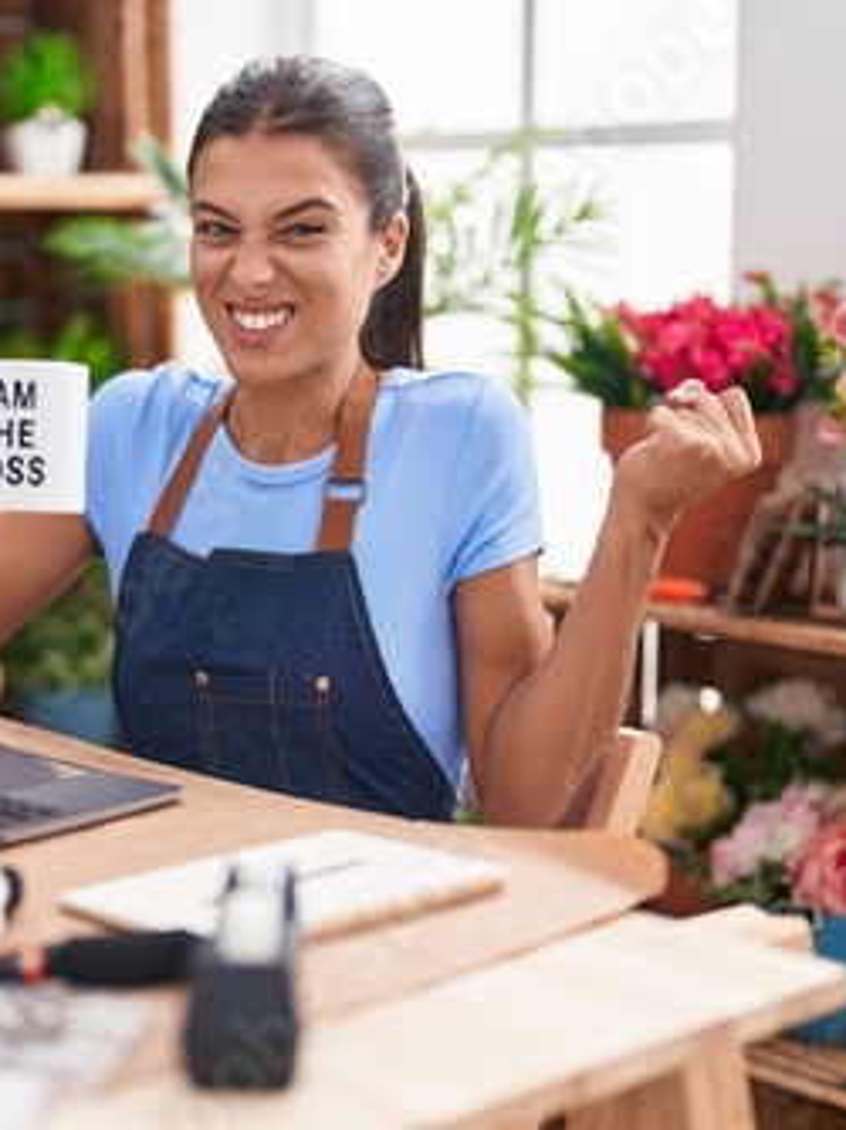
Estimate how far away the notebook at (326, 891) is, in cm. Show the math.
Edges: (61, 902), (502, 871)
Actual span ≈ 26.5 cm
Span in the image = sqrt((502 - 61)^2 + (902 - 871)^2) = 442 px
Focal length ≈ 2090 px
Distance from the camera = focal length * actual span / span in the image = 2090 * 26.5 / 442 = 125.3 cm
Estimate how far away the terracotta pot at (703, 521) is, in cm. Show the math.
Edges: (600, 438), (796, 438)
Actual span ≈ 26.2 cm
Span in the image = 796 - 600 = 196 px
Distance from the camera = focal length * actual span / span in the image = 2090 * 26.2 / 196 = 279.4 cm
